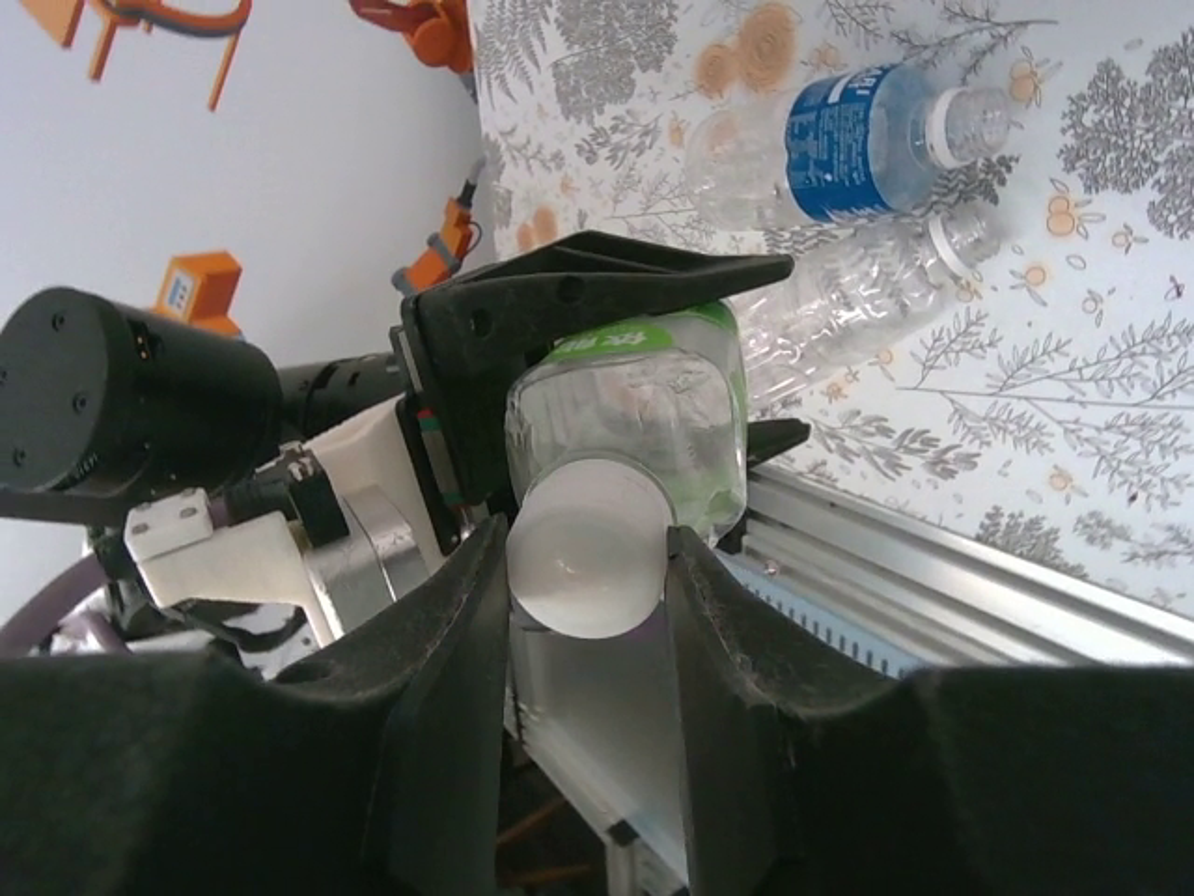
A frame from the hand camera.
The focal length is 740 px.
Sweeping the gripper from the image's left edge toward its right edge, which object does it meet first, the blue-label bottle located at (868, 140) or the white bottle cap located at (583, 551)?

the white bottle cap

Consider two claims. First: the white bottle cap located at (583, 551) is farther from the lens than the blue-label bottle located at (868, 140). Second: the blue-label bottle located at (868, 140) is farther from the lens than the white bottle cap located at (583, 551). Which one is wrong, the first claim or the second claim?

the first claim

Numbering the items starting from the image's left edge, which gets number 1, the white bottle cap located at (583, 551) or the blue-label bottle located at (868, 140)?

the white bottle cap

